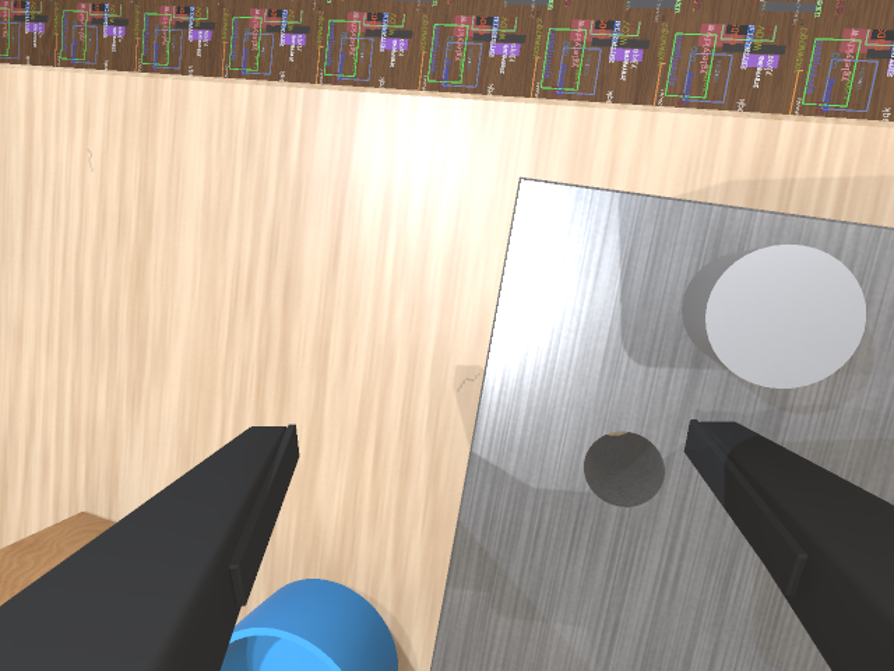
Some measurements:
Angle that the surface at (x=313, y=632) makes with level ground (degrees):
89
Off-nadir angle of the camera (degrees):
15
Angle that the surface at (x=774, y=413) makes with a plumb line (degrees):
90
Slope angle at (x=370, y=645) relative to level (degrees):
87
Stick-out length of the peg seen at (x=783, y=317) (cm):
2
